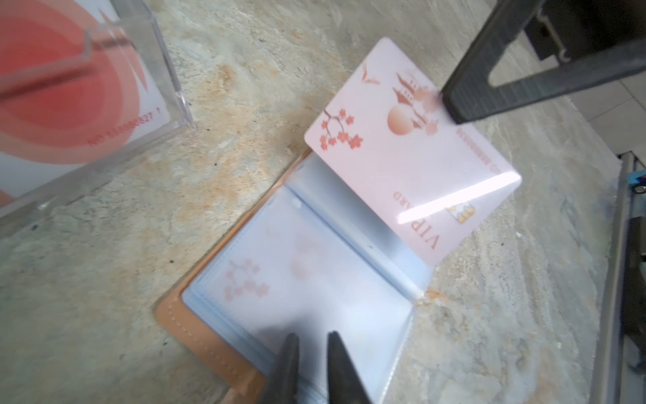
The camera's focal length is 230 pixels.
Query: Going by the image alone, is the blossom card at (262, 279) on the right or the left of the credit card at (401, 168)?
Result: Left
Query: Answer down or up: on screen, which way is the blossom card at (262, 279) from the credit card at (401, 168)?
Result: Down
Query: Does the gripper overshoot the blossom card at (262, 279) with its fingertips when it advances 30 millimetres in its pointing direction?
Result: Yes
